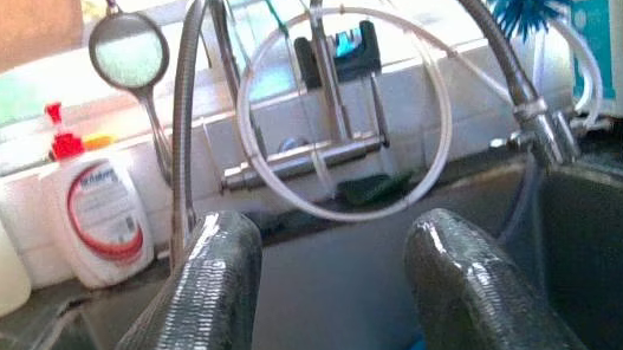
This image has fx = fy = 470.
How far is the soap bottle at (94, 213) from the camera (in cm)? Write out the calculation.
Real size ≈ 18.7 cm
Opposite edges: (56, 103), (119, 282)
Size in pixels = √((119 - 56)² + (282 - 103)²) = 190 px
Distance from the camera = focal length · real size / size in pixels = 470 · 18.7 / 190 = 46.3 cm
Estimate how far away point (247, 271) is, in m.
0.08
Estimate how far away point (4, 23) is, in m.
0.46
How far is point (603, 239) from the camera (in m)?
0.44
